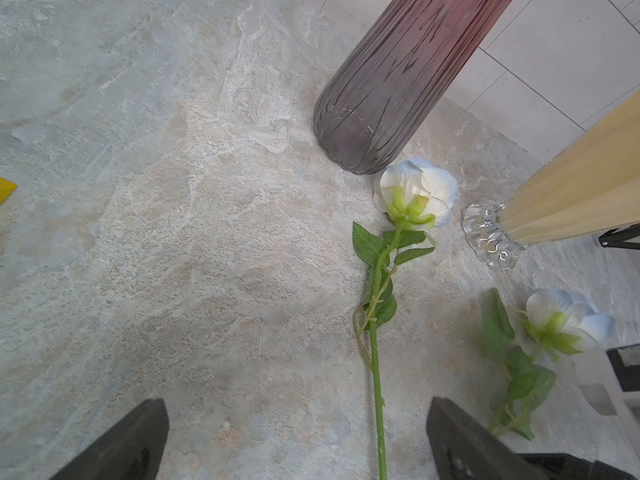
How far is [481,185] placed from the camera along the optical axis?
0.443 meters

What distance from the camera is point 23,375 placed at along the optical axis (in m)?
0.127

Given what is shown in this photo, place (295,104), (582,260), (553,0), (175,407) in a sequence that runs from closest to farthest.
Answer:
(175,407), (295,104), (553,0), (582,260)

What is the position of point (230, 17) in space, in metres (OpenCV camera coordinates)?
(-0.105, -0.240, 0.323)

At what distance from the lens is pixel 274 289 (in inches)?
8.34

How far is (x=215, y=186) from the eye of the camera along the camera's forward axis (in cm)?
22.4

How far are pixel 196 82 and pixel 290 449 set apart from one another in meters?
0.291

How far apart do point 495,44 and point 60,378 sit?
67.3 cm

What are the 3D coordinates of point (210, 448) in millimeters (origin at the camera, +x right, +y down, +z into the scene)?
(-62, 110, 152)

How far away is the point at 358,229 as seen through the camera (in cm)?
28.0

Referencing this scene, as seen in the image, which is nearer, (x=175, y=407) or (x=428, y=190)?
(x=175, y=407)

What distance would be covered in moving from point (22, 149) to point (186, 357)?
0.162 metres

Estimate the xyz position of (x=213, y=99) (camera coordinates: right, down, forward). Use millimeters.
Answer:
(-101, -123, 260)

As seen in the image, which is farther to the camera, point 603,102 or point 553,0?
point 603,102

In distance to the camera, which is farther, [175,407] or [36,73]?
[36,73]

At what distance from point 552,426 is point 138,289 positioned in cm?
39.7

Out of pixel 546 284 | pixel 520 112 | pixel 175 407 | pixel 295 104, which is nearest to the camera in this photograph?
pixel 175 407

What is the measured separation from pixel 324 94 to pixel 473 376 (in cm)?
29.2

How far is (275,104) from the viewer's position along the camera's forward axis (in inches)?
11.74

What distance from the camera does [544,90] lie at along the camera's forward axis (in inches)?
21.78

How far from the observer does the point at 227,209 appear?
0.723 ft

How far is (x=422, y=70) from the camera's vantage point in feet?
0.794

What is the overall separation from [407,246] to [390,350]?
0.315ft
